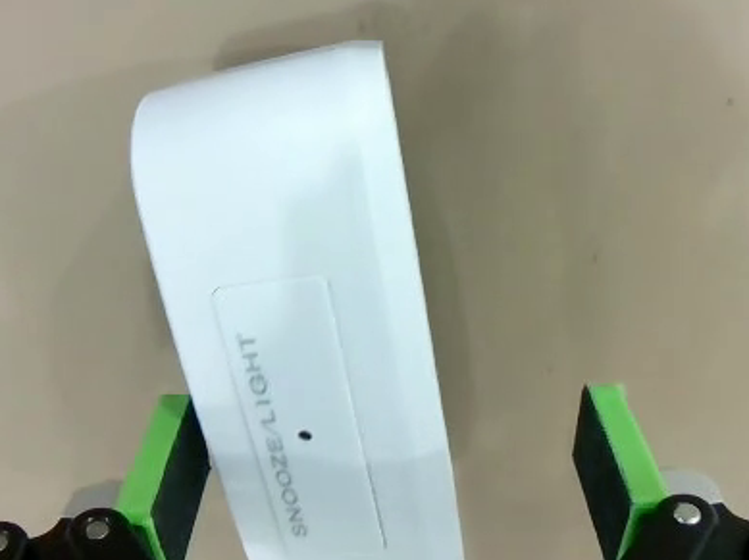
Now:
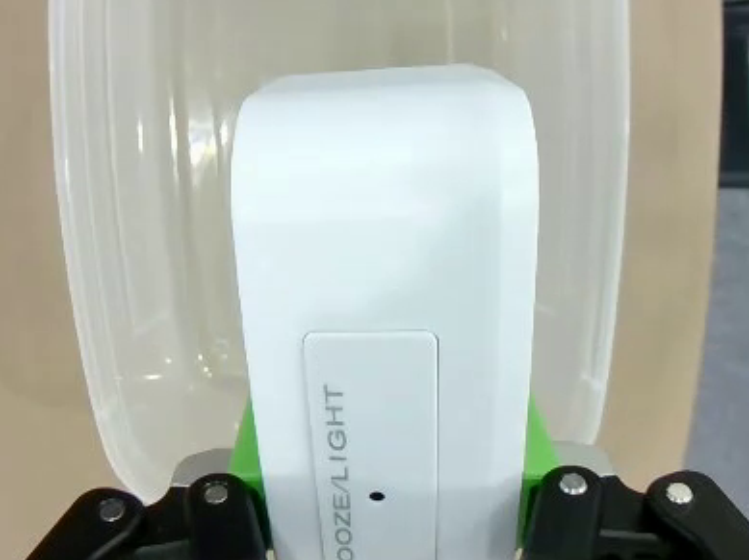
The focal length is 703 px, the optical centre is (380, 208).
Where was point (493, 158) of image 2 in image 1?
moved
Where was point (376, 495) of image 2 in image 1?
moved
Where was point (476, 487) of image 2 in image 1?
moved
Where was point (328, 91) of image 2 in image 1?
moved
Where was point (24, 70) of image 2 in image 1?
[584, 184]
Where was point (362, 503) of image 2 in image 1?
moved
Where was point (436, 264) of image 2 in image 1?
moved
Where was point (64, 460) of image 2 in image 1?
out of view
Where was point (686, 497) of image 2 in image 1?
on the gripper
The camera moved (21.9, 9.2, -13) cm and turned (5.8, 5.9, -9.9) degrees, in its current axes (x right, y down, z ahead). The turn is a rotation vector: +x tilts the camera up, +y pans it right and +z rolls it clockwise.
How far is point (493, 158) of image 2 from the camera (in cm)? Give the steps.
Match in image 1: it moved, so can't triangulate
Estimated depth ≈ 9.5 cm
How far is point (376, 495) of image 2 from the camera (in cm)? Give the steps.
Match in image 1: it moved, so can't triangulate
Estimated depth ≈ 10.8 cm
